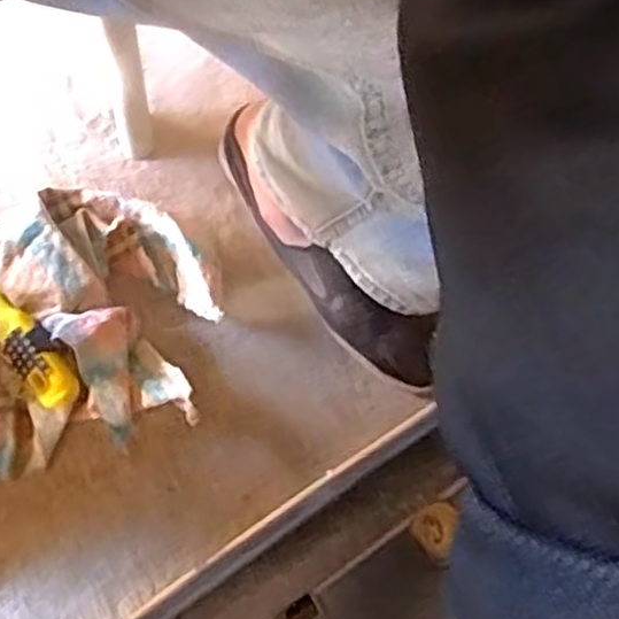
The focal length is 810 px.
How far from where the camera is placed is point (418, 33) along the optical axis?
0.166 m

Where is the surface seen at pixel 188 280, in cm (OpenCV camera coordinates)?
(-8.9, -2.1, 58.8)

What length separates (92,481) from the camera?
1.886 feet

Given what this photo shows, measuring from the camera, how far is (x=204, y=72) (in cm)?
67.0

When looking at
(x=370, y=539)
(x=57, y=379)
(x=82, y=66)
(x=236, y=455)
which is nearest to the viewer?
(x=370, y=539)

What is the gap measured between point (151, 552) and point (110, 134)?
317 millimetres

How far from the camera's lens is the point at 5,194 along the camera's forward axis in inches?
24.28

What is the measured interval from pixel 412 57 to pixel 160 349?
1.506 ft

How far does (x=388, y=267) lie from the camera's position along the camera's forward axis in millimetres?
503

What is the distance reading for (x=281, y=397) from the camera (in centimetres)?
61.4

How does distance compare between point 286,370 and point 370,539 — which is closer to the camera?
point 370,539

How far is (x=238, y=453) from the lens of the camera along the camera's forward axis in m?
0.594

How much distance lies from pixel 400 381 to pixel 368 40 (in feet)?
1.323

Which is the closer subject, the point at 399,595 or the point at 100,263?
the point at 399,595

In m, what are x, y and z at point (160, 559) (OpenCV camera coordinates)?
(-0.102, 0.165, 0.567)

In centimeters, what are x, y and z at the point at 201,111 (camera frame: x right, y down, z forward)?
(-9.2, -16.8, 66.6)

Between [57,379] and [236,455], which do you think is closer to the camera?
[57,379]

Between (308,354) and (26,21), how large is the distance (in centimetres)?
37.1

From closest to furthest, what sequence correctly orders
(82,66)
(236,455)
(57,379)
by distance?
(57,379)
(236,455)
(82,66)

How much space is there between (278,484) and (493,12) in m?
0.477

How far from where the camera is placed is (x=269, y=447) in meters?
0.598

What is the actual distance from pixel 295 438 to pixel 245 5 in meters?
0.399

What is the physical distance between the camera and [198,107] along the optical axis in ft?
2.187
